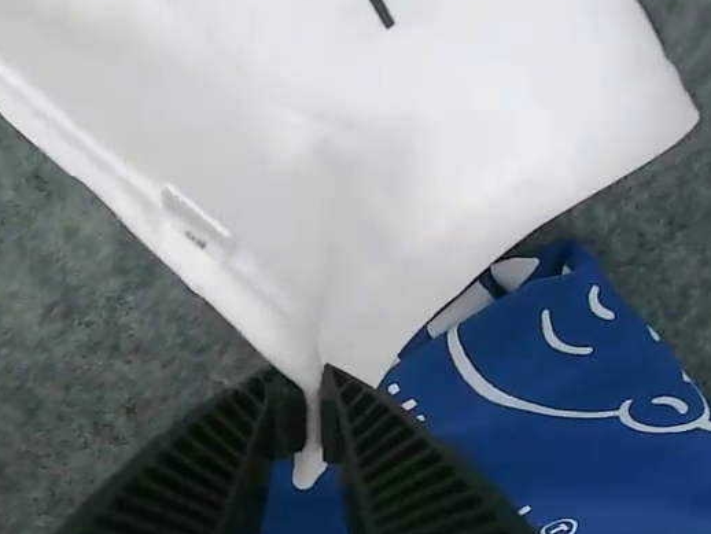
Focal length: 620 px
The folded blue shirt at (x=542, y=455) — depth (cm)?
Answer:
Depth: 19.4 centimetres.
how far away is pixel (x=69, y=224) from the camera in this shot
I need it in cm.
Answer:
I'd estimate 18.1 centimetres.
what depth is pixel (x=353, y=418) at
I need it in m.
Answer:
0.112 metres, roughly.
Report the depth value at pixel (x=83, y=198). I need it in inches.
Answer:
About 7.0 inches from the camera.
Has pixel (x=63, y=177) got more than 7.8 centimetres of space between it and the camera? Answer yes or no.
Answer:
yes
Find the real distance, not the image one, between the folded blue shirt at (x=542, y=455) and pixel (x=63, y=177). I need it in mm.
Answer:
My estimate is 165 millimetres.
